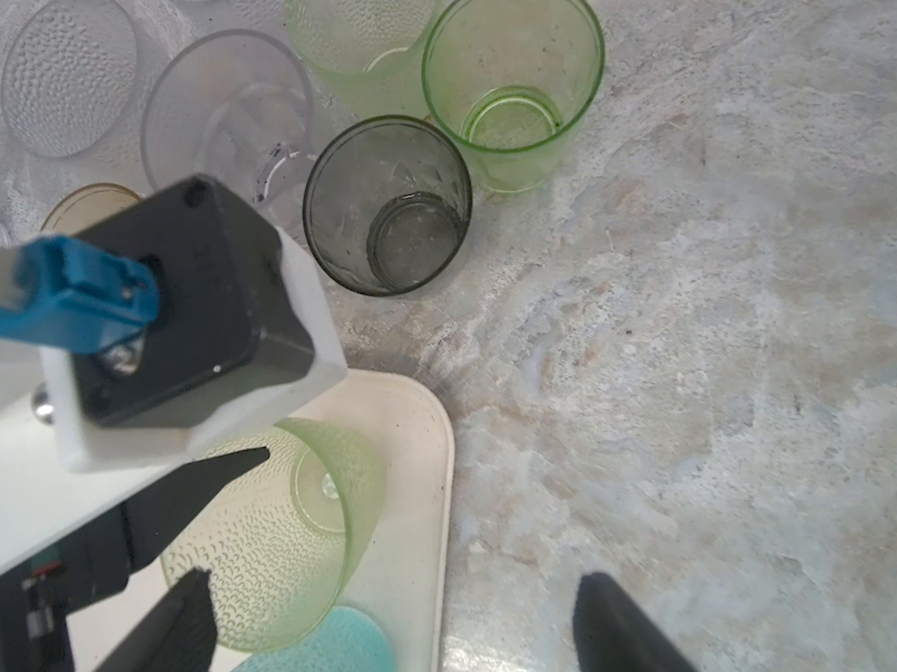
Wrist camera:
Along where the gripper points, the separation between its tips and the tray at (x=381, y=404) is 7 inches.
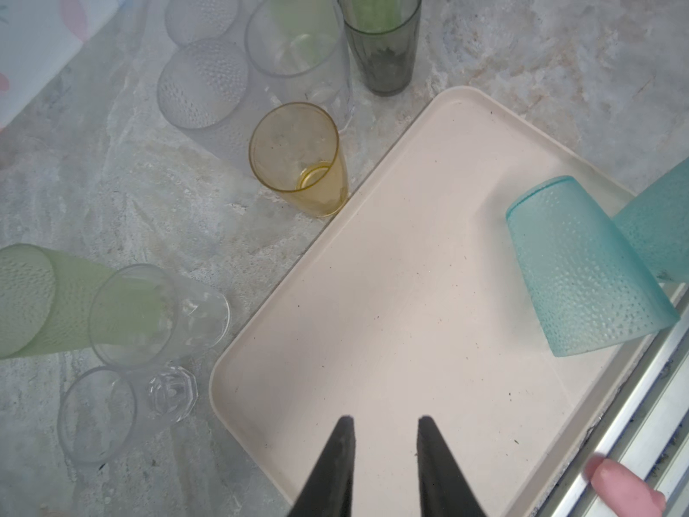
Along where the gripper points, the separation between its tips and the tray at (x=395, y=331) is 6 inches.
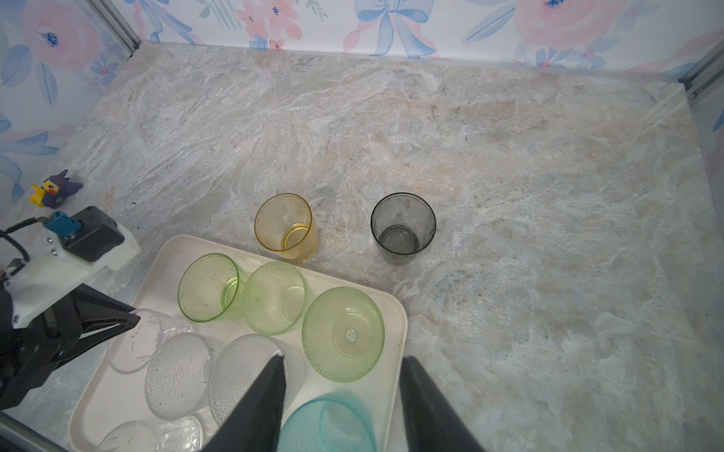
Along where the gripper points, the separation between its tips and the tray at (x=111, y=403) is 5 inches.
